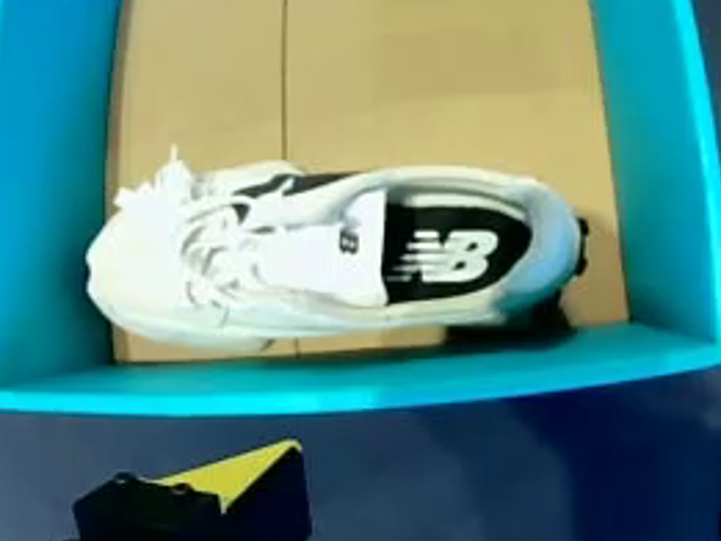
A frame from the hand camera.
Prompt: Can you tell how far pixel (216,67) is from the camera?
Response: roughly 38.6 centimeters

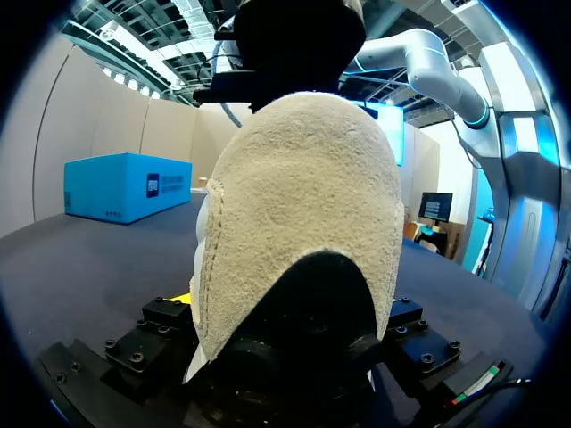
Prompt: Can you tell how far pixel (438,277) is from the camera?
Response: roughly 19.7 centimeters

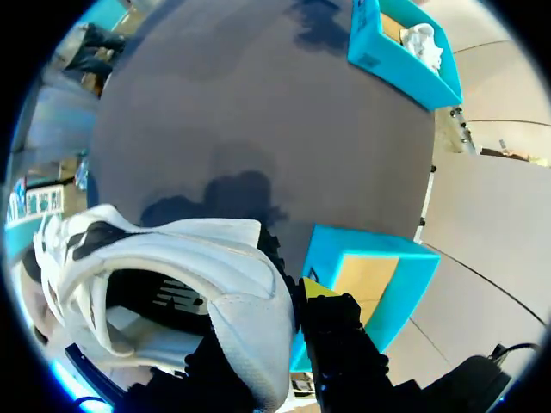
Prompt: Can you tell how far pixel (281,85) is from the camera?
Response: roughly 30.5 centimeters

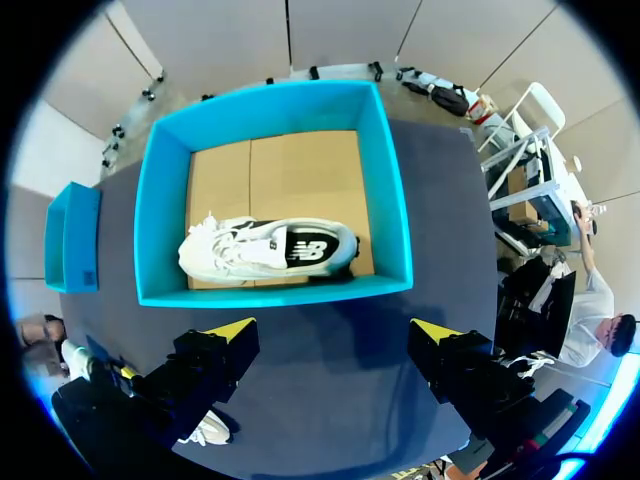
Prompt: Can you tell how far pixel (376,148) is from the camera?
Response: roughly 28.0 centimeters

